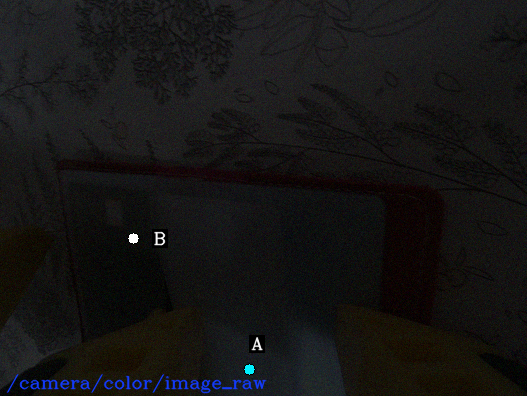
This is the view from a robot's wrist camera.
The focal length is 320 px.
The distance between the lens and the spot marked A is one hundred nineteen millimetres.
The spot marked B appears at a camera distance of one hundred twenty-nine millimetres.
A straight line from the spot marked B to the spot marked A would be sixty-eight millimetres long.
